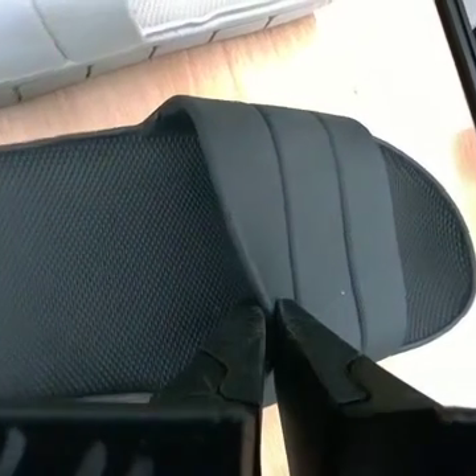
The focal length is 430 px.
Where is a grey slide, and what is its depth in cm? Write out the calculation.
Position in the image: (28, 270)
Edges: (93, 134), (143, 392)
Apparent span = √((143 − 93)² + (392 − 134)²) = 263 px
Physical span ≈ 8.6 cm
Distance = focal length × physical span ÷ apparent span = 430 × 8.6 ÷ 263 = 14.1 cm
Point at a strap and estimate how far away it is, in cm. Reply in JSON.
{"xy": [295, 160], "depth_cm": 13.8}
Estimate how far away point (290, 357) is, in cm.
7.8
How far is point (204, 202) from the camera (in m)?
0.137
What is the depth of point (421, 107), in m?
0.392
